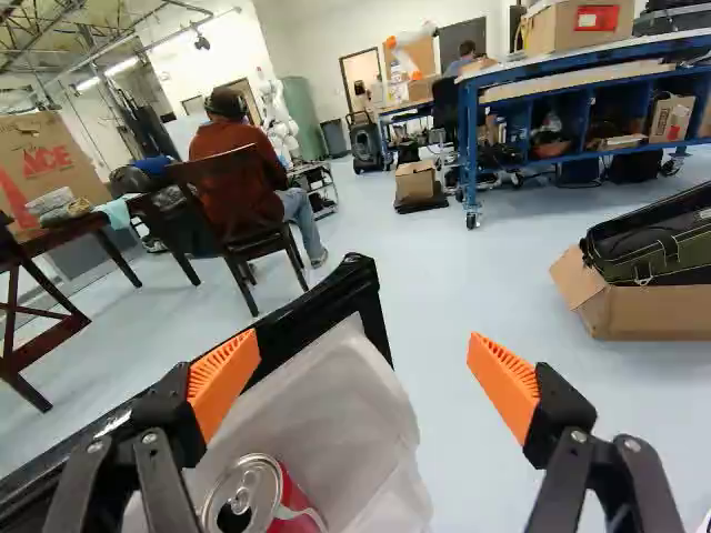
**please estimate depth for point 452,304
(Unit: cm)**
138.0

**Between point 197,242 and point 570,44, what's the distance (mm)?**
3109

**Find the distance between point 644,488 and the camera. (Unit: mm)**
82

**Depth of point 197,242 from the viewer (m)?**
2.533

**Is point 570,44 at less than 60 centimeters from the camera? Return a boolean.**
false

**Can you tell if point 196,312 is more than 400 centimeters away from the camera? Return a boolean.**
false

